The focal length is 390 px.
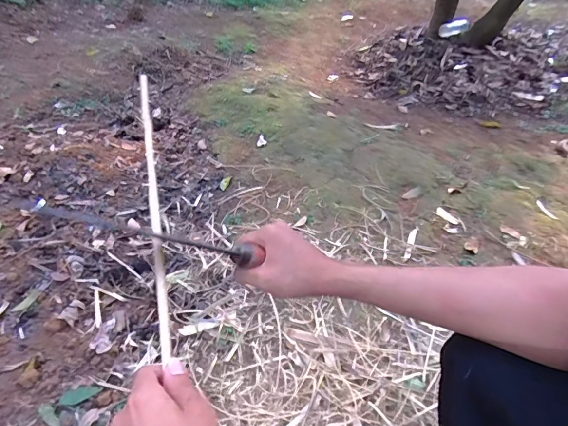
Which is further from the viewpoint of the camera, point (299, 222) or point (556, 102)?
point (556, 102)

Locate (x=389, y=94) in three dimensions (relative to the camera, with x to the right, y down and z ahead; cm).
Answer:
(55.7, -62.3, 206.6)

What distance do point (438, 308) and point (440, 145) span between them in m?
1.300

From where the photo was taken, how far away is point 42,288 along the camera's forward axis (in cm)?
112.5

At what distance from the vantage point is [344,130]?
1.633 m

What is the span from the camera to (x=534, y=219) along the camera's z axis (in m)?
1.170

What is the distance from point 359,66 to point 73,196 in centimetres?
177.4

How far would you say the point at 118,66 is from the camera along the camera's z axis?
2512mm

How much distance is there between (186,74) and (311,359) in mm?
1989

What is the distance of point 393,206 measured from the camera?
4.138 feet

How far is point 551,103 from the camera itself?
70.33 inches

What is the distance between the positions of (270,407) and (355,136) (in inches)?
43.84

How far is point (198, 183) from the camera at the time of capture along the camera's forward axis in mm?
1522

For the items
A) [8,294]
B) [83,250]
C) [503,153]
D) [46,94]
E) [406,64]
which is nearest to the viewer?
[8,294]

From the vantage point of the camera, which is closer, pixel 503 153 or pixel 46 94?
pixel 503 153

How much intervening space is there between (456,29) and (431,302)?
2325mm

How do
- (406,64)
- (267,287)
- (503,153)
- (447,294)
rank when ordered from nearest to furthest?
(447,294) < (267,287) < (503,153) < (406,64)

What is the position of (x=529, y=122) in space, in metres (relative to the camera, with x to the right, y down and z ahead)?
(1.068, -0.394, 1.705)

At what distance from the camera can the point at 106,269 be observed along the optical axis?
116.7 centimetres

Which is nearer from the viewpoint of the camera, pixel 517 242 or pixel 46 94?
pixel 517 242

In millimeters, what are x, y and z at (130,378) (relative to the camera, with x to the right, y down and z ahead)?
(-371, 399, 945)

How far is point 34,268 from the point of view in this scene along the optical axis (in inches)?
45.79

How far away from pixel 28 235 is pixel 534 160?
1778mm
